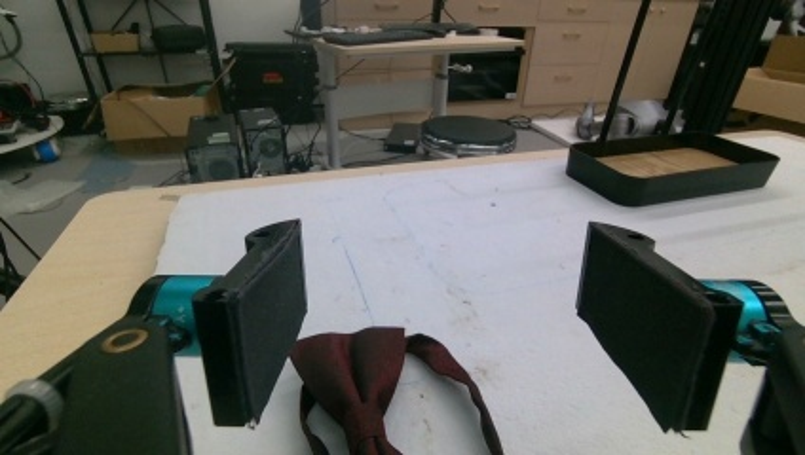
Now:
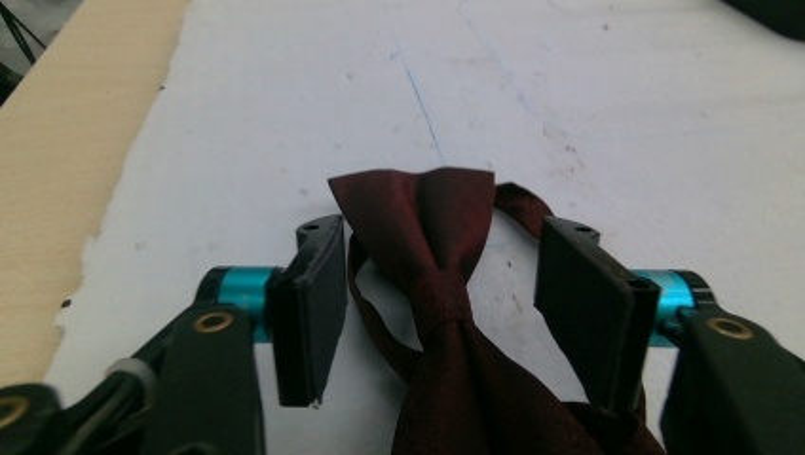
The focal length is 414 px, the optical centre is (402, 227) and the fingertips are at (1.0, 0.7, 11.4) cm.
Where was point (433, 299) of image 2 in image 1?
[357, 423]
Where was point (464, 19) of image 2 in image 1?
[388, 207]
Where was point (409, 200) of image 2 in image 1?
[344, 354]
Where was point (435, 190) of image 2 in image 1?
[362, 345]
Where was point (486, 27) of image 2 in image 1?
[405, 211]
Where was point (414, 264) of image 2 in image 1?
[346, 401]
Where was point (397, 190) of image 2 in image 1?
[335, 348]
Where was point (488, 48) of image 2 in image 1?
[407, 228]
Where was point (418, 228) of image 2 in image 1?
[349, 375]
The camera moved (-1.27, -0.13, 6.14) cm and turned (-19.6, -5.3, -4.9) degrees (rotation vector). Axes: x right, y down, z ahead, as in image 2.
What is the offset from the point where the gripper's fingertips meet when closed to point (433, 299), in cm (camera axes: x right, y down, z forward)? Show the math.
Same point in image 1: (357, 423)
Lens distortion: small
With the camera's turn undone = (357, 423) rotated by (19.6, 5.3, 4.9) degrees = (389, 265)
Shift in x = 389 - 433 = -44 px
Pixels from centre = 389 - 402 = -13 px
Depth = (focal length * move right - pixels from centre * move ahead) / shift = (414 * (-1.27) - (-13) * 6.14) / (-44) = (-525.78 - (-79.82)) / (-44) = -445.96 / (-44) = 10.1 cm
Right of the camera = (x - centre x) * depth / focal length = (433 - 402) * 10.1 / 414 = 0.8 cm
Down from the camera = (y - centre y) * depth / focal length = (299 - 227) * 10.1 / 414 = 1.8 cm
Offset = (right, down, depth) - fingertips = (0.8, 1.8, 10.1) - (1.0, 0.7, 11.4) = (-0.2, 1.1, -1.3) cm
Between the fingers? yes
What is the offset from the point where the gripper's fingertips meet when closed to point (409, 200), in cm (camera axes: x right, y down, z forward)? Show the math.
Same point in image 1: (344, 354)
Lens distortion: small
With the camera's turn undone = (344, 354) rotated by (19.6, 5.3, 4.9) degrees = (380, 205)
Shift in x = 380 - 409 = -29 px
Pixels from centre = 380 - 402 = -22 px
Depth = (focal length * move right - pixels from centre * move ahead) / shift = (414 * (-1.27) - (-22) * 6.14) / (-29) = (-525.78 - (-135.08)) / (-29) = -390.7 / (-29) = 13.5 cm
Right of the camera = (x - centre x) * depth / focal length = (409 - 402) * 13.5 / 414 = 0.2 cm
Down from the camera = (y - centre y) * depth / focal length = (200 - 227) * 13.5 / 414 = -0.9 cm
Offset = (right, down, depth) - fingertips = (0.2, -0.9, 13.5) - (1.0, 0.7, 11.4) = (-0.8, -1.6, 2.1) cm
Between the fingers? no
